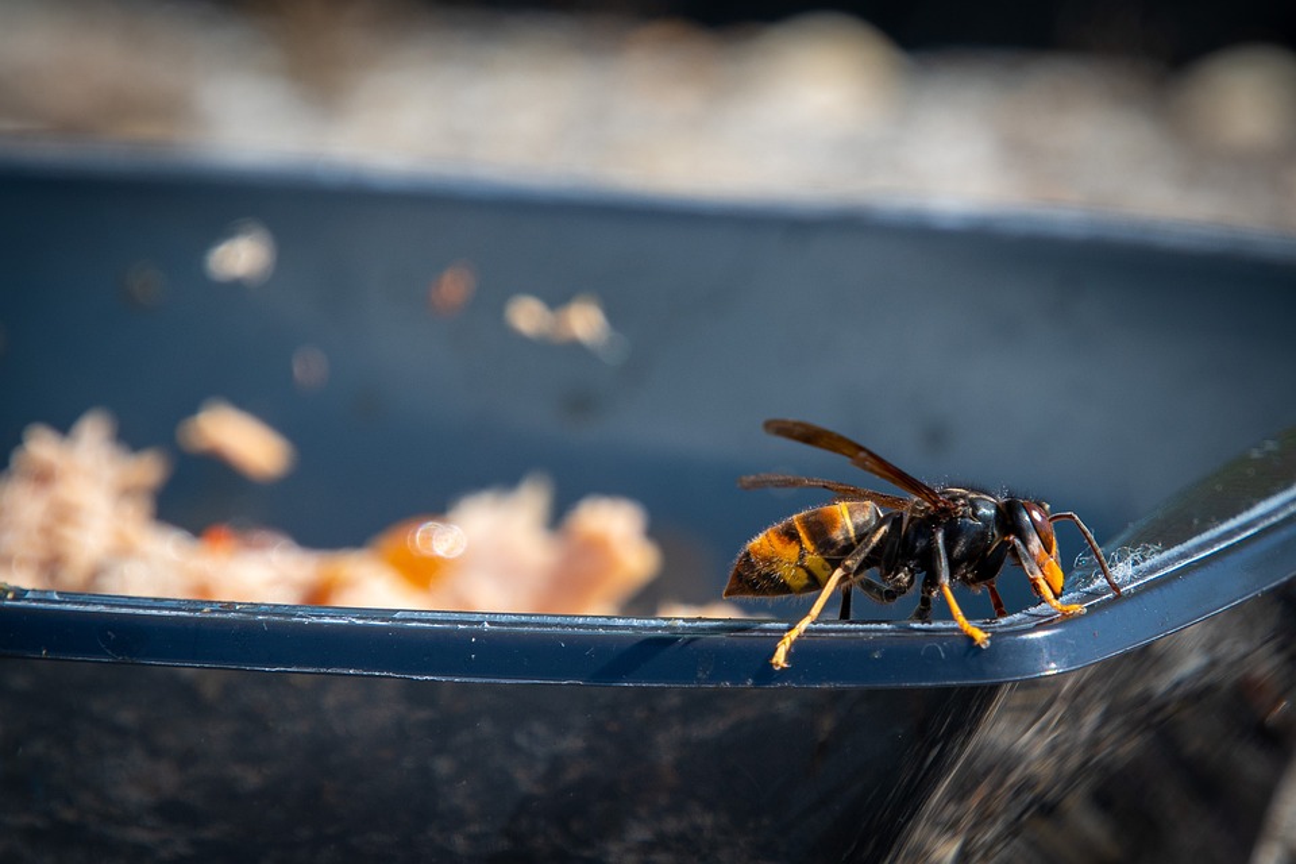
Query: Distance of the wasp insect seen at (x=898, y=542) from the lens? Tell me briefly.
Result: Roughly 13 centimeters.
